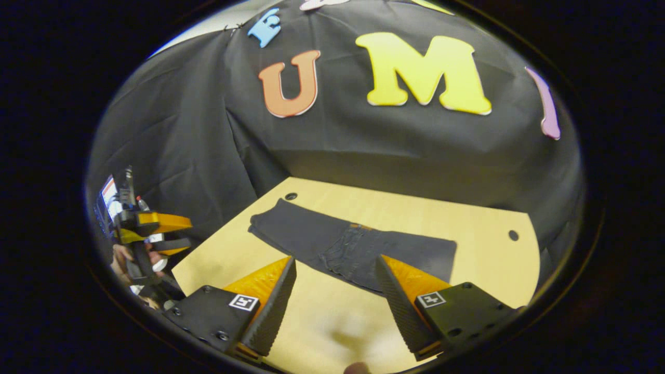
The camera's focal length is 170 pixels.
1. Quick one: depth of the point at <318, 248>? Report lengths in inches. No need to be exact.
16
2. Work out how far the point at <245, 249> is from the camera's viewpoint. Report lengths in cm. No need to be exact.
43
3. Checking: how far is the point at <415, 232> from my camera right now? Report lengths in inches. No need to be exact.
17
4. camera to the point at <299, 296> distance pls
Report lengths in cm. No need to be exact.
30
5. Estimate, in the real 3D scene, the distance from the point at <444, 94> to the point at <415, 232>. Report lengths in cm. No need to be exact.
46
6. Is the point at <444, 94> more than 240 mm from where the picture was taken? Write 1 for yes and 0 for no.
1
